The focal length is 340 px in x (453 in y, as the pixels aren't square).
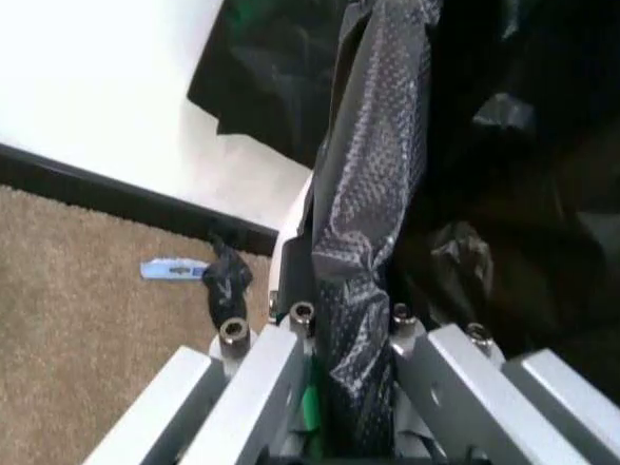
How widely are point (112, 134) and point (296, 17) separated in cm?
25.9

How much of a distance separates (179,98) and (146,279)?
202 mm

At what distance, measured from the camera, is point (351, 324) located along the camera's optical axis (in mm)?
85

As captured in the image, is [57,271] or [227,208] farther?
[227,208]

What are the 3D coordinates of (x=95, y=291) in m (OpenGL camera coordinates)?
(-0.275, -0.057, -0.431)

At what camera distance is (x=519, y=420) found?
63mm

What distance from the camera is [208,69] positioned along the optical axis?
323mm

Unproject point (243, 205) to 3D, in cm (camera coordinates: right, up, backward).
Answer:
(-10.4, 3.2, -53.6)

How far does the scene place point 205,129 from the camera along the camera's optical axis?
17.05 inches

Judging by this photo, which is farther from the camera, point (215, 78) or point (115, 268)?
point (115, 268)

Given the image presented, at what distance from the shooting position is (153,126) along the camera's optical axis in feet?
1.360

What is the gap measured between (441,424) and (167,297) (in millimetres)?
469

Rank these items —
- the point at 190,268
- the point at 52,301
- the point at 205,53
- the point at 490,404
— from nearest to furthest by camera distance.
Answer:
the point at 490,404
the point at 205,53
the point at 52,301
the point at 190,268

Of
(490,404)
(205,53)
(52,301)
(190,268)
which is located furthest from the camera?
(190,268)

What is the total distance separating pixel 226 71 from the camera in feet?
1.067

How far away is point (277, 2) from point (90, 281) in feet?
1.152

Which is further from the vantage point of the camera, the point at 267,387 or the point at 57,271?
the point at 57,271

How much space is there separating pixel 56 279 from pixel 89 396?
0.386 feet

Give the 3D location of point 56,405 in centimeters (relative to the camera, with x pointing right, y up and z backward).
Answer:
(-27.3, -13.9, -35.9)

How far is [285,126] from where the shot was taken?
371mm

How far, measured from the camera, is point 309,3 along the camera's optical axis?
297mm

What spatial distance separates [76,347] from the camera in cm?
39.4

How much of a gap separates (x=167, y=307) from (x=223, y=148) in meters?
0.186
